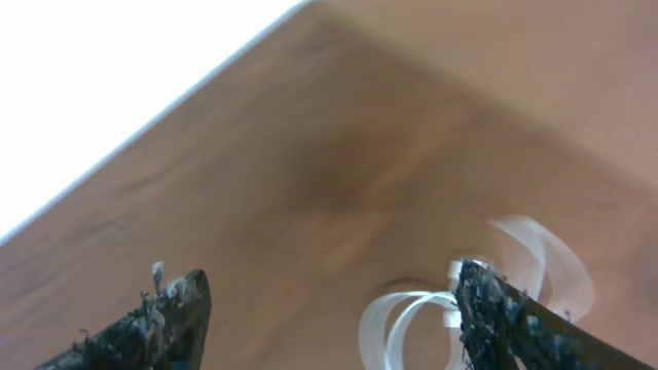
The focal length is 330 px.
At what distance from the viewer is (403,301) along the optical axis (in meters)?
0.316

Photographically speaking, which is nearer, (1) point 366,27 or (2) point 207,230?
(2) point 207,230

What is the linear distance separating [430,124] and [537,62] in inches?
4.78

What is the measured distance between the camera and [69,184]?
45.7cm

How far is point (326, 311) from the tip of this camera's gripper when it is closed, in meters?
0.250

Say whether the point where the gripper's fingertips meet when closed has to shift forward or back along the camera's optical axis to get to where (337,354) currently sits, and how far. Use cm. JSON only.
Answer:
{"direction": "forward", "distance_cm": 21.4}

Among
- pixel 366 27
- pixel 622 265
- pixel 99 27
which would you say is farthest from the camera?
pixel 366 27

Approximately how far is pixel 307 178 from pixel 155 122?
26.5cm

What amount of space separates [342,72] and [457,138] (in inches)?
7.20

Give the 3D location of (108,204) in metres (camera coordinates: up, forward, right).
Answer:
(-0.028, 0.445, -0.292)

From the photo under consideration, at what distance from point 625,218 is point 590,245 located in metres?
0.044

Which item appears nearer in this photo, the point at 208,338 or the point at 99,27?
the point at 208,338

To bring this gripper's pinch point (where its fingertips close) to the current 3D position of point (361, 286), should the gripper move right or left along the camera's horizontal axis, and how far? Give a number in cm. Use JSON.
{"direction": "right", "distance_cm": 3.5}

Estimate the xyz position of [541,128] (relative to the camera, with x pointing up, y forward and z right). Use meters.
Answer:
(0.060, 0.366, 0.238)

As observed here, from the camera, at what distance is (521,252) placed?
0.314 meters

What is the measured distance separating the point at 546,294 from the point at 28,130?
57.8 centimetres

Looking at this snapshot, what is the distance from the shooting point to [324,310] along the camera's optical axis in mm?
328

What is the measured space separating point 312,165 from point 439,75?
20.1 cm

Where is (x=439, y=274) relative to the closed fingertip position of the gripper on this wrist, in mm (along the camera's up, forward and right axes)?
(-53, 226, 110)

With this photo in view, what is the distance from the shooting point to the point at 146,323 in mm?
67

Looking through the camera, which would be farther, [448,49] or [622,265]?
[448,49]

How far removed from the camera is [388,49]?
46.5cm

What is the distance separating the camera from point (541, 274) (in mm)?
302

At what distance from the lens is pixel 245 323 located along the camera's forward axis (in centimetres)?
33.8

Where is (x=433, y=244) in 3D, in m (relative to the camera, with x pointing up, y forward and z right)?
(-0.061, 0.335, 0.108)

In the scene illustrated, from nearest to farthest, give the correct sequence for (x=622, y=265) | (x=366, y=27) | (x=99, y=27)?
(x=622, y=265) < (x=99, y=27) < (x=366, y=27)

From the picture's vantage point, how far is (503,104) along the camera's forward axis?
0.385 meters
